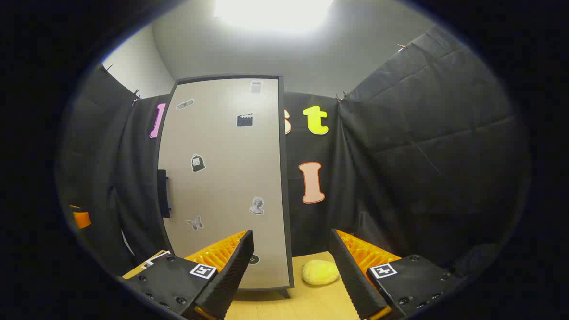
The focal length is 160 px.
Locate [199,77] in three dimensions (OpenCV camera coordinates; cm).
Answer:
(-30.6, -33.8, 41.5)

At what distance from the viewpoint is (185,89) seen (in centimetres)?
39.8

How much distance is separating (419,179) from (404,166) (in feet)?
0.315

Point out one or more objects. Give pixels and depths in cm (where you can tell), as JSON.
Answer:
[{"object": "handle", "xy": [164, 193], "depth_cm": 30.0}, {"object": "table", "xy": [310, 309]}]

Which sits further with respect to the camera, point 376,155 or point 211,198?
point 376,155

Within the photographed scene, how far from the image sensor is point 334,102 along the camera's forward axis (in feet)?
3.657

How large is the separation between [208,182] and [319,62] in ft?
5.107

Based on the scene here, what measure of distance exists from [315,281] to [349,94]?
1263mm

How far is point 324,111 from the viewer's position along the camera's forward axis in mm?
1284

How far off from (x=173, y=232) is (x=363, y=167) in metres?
0.929

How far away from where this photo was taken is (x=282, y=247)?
0.364 meters

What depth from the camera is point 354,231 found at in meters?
0.846

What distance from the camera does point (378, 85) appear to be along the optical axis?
2.021 ft

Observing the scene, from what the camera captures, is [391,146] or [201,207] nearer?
[201,207]

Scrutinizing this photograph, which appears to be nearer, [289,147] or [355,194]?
[355,194]

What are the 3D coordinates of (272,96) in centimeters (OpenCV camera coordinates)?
(-3.8, -22.4, 44.0)

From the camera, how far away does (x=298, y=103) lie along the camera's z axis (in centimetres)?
132.4

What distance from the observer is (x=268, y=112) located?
16.75 inches
